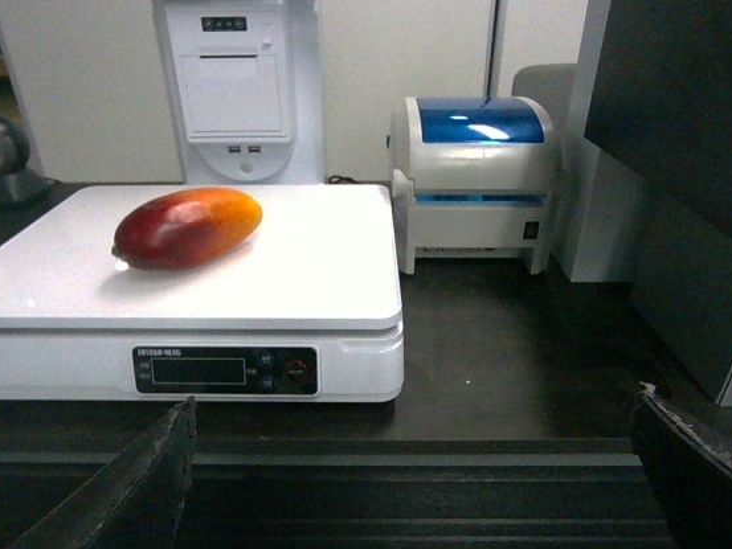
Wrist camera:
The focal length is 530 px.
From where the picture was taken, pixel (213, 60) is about 59.2 centimeters away.
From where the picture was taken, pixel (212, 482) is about 39.4 centimeters away.
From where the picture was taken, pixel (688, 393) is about 42.6 centimeters away.
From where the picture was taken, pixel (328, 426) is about 39.5 centimeters away.
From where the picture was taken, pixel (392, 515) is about 41.4 centimeters away.
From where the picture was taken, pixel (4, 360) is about 37.9 centimeters away.
